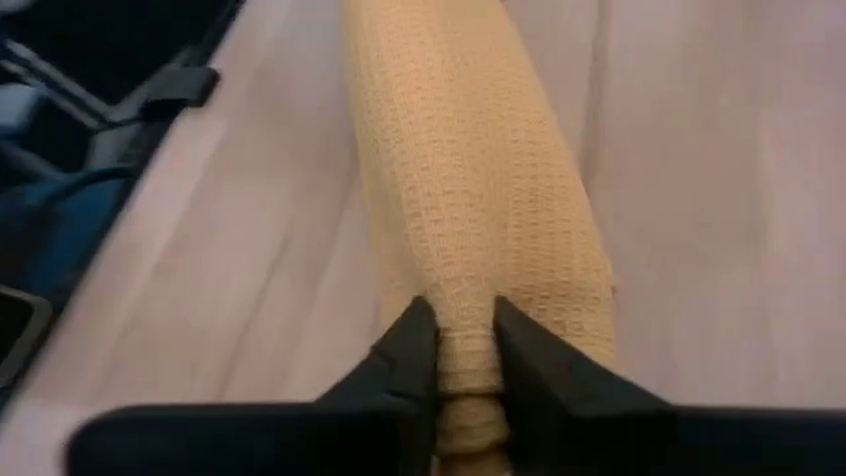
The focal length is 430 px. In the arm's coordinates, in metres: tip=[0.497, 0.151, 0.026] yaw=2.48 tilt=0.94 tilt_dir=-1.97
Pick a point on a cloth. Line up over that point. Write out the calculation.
Cloth: pixel (485, 233)
Where the gripper would land: (466, 313)
Offset right in the image ≈ 0.009 m
Offset up in the image ≈ 0.016 m
Image right, in the arm's axes = (cos(yaw), sin(yaw)) = (cos(2.48), sin(2.48)) = (-0.789, 0.614)
Image up, in the arm's axes = (-sin(yaw), cos(yaw)) = (-0.614, -0.789)
Move = offset right × image right + offset up × image up = 0.009 × (-0.789, 0.614) + 0.016 × (-0.614, -0.789) = (-0.017, -0.007) m
Target = tip + move = (0.497, 0.151) + (-0.017, -0.007) = (0.480, 0.144) m
Distance to move = √((-0.017)² + (-0.007)²) = 0.018 m
Lined up before moving (within 0.02 m)? 0.018 < 0.02, so yes
